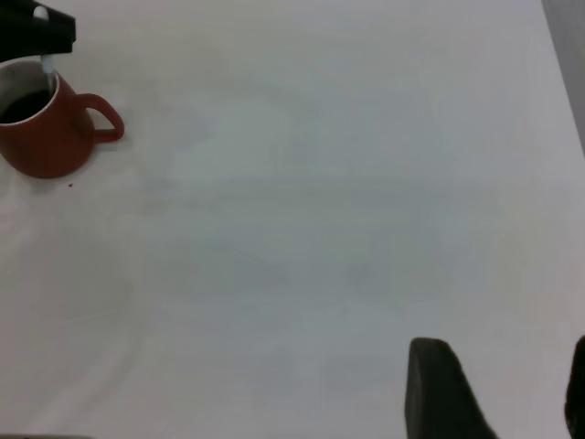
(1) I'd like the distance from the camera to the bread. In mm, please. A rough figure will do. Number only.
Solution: no bread visible
(2) If you measured straight from the point at (x=405, y=134) to the point at (x=475, y=123) with a ruler, what would you get (mm)? A rough figure will do. Number only.
Solution: 75
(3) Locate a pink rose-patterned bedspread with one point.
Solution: not in the image
(4) Checking: how far is the cup from my camera right now (mm)? A rough figure will do. Number only.
Solution: 517
